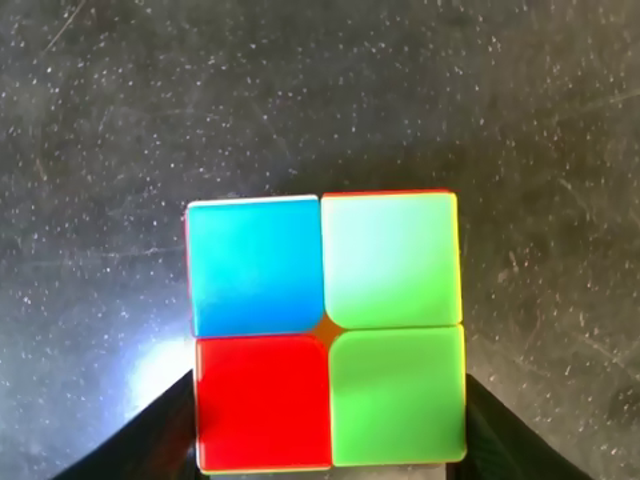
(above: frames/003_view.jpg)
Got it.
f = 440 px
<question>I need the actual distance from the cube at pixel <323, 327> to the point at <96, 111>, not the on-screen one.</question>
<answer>4.0 inches</answer>
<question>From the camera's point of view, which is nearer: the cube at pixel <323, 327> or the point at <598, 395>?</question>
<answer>The cube at pixel <323, 327></answer>
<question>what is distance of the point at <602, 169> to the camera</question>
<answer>5.0 inches</answer>
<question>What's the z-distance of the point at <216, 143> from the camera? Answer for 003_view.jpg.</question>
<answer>5.2 inches</answer>
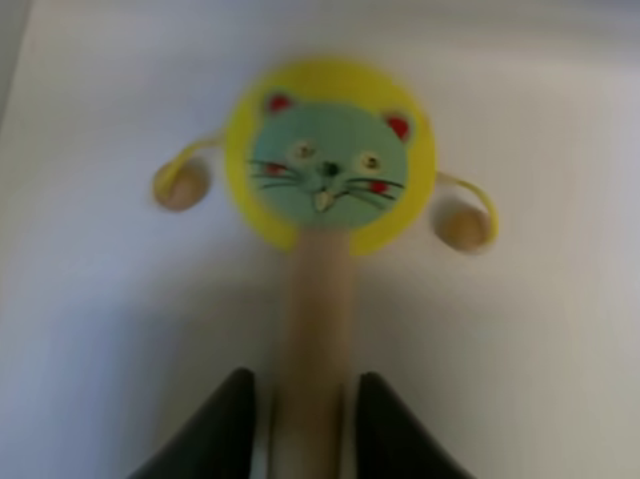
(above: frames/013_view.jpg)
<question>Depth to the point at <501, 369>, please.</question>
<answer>4.2 inches</answer>
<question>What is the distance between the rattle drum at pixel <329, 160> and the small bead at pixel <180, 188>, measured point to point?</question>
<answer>1.5 inches</answer>
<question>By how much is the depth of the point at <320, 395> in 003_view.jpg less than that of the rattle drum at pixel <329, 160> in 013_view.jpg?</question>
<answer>1.1 inches</answer>
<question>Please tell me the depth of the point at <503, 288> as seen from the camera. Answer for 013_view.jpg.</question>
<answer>4.3 inches</answer>
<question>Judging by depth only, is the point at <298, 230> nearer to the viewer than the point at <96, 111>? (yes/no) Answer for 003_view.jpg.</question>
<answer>Yes</answer>
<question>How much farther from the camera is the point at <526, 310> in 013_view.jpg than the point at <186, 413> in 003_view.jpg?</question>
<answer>1.3 inches</answer>
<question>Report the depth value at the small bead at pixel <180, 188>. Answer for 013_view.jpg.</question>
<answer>4.1 inches</answer>
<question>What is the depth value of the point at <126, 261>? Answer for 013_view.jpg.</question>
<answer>4.0 inches</answer>
